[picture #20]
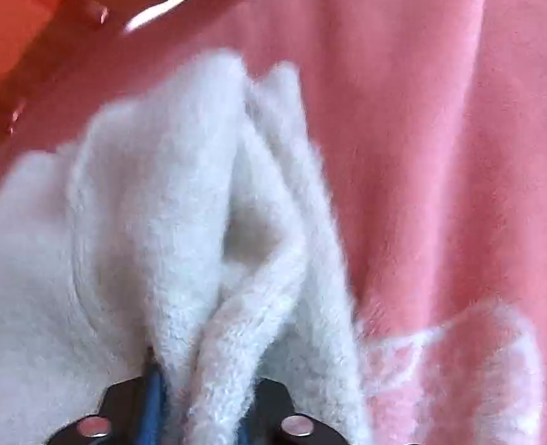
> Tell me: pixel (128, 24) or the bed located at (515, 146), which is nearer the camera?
the bed located at (515, 146)
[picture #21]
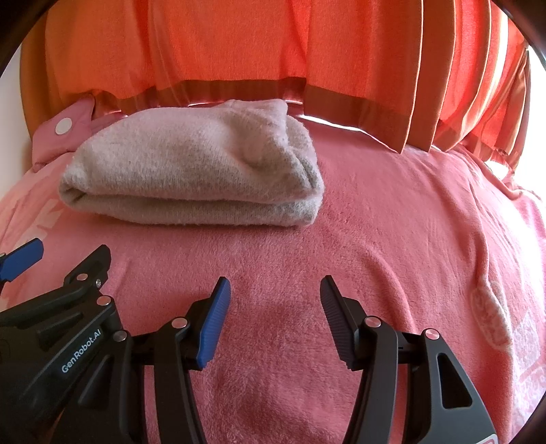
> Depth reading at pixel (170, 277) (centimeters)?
around 13.3 cm
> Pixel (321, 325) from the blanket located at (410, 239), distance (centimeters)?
around 11.8 cm
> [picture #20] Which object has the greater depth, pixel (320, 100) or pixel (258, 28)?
pixel (258, 28)
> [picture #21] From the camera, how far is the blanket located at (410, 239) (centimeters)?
around 16.4 cm
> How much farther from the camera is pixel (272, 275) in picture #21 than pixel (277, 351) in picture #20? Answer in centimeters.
2.7 cm
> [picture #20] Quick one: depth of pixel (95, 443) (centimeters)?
around 6.5 cm
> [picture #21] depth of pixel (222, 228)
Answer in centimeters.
around 16.6 cm
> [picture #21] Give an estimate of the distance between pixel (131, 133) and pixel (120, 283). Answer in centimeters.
around 12.1 cm
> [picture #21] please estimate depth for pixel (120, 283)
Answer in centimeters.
around 12.4 cm
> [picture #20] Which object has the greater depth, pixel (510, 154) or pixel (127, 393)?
pixel (510, 154)
